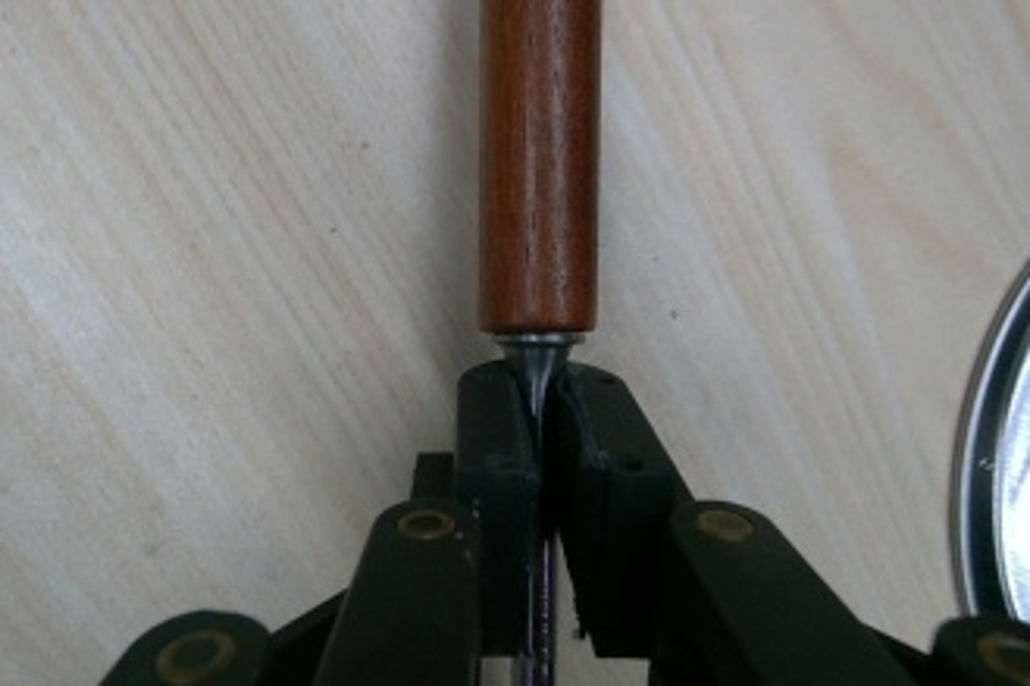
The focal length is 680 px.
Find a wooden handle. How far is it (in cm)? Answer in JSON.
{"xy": [536, 32], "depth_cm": 8.1}
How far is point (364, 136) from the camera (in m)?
0.110
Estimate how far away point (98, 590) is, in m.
0.105
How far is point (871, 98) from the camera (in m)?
0.130
